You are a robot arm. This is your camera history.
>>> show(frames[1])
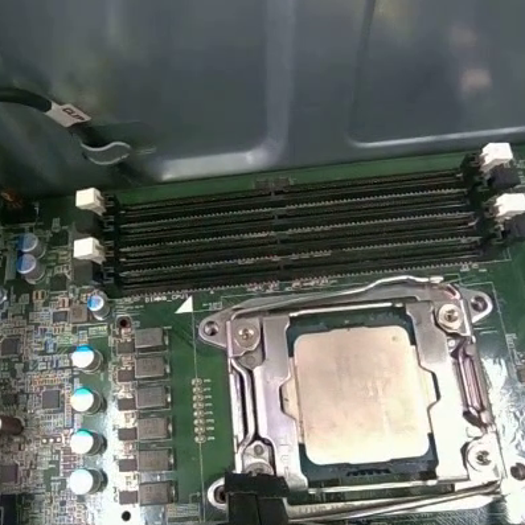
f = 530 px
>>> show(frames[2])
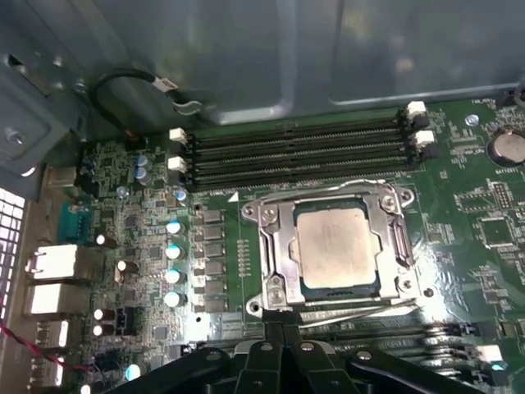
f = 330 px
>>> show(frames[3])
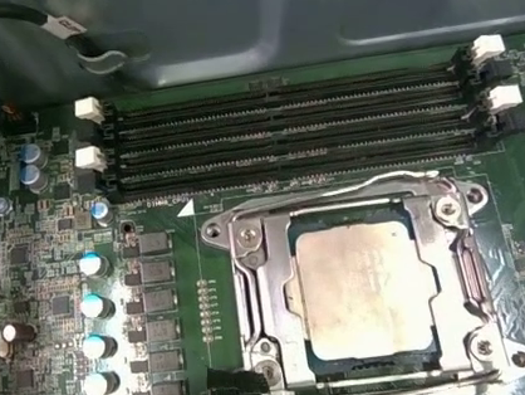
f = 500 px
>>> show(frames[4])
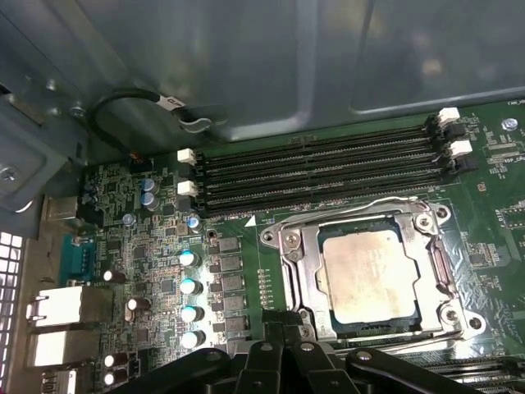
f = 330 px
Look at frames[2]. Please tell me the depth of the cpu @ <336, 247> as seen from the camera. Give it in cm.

The camera is 18.1 centimetres from the cpu @ <336, 247>.

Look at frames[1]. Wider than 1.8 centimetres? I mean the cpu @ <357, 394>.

Yes.

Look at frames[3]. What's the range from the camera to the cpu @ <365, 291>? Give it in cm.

Depth: 16.6 centimetres.

